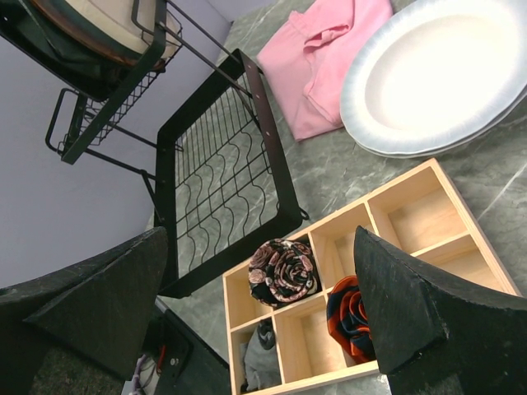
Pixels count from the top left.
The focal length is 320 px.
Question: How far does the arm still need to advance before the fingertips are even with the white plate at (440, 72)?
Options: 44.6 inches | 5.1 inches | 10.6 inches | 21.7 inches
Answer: 10.6 inches

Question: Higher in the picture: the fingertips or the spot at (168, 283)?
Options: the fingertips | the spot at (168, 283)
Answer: the fingertips

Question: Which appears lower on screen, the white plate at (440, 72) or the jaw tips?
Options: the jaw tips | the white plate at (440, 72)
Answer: the jaw tips

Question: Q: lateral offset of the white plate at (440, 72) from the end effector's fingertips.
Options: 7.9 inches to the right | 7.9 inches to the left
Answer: 7.9 inches to the right

